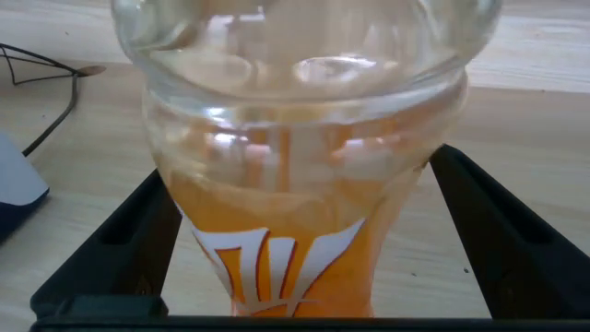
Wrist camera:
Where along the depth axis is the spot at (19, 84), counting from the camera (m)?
~0.441 meters
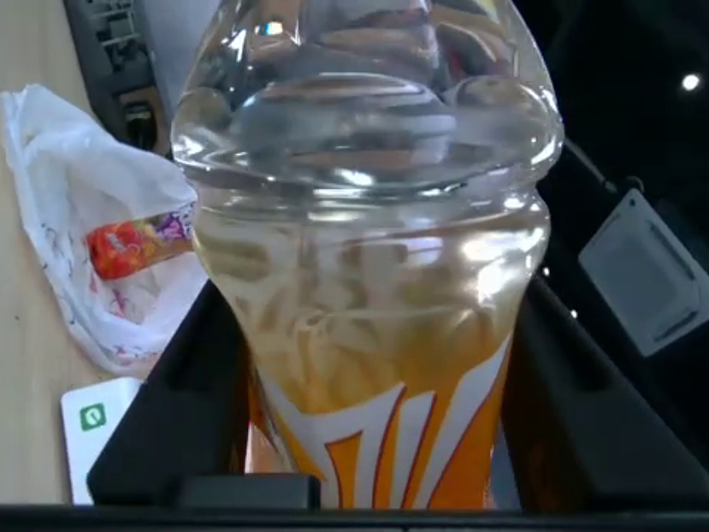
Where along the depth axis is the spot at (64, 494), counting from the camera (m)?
~0.330 meters
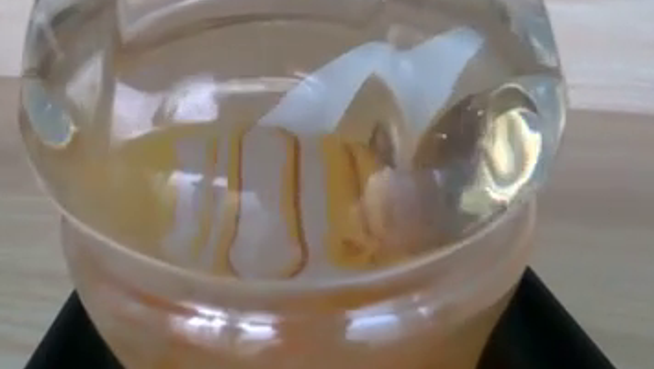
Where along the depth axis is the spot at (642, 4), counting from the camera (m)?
~0.396 meters
